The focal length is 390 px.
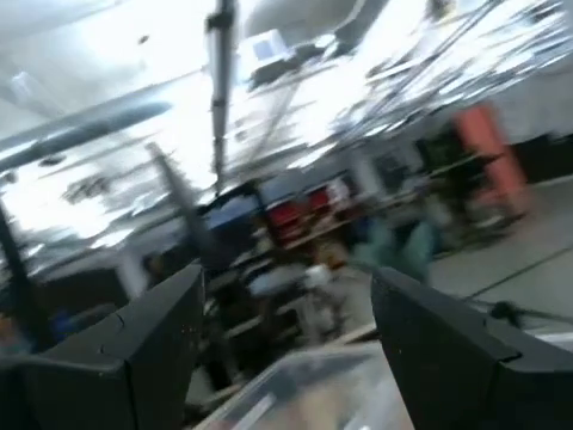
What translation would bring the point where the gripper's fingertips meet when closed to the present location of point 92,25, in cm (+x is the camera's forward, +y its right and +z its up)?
(248.9, -136.4, 134.9)

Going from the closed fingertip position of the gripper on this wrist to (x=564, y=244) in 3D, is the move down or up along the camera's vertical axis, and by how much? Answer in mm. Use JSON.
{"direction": "down", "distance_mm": 239}

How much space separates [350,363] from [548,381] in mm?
415

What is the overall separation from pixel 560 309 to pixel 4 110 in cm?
427.6

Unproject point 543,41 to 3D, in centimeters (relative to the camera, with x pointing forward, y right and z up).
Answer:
(490.1, 306.9, 208.5)

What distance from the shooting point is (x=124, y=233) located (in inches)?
176.18

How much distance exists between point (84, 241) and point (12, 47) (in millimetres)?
2418

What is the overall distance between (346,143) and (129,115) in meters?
2.740

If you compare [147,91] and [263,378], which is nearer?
[263,378]

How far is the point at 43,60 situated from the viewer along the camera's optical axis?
2680mm

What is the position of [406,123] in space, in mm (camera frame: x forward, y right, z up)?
(5199, 1549, 1190)

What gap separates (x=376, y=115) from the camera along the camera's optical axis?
5.209 m

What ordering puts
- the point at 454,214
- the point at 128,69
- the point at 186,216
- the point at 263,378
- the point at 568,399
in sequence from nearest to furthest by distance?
the point at 568,399 < the point at 263,378 < the point at 186,216 < the point at 128,69 < the point at 454,214

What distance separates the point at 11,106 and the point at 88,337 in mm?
3712

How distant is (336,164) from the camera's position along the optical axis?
504.0cm

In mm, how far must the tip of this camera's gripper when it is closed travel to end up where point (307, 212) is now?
4780

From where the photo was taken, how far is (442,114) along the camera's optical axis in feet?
17.174

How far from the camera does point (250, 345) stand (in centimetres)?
73.8

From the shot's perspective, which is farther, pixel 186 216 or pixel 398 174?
pixel 398 174

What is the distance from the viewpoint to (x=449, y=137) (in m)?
5.125

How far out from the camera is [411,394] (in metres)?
0.088

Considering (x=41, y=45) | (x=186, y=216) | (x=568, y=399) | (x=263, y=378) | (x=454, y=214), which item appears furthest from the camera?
(x=454, y=214)

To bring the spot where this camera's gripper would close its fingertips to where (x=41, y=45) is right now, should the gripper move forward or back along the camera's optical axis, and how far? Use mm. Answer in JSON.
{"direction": "forward", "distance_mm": 2452}

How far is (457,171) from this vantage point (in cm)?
504.0

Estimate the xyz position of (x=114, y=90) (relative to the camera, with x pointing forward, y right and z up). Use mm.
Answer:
(3242, -1501, 1085)

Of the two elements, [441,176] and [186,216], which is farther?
[441,176]

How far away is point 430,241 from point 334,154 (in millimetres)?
4484
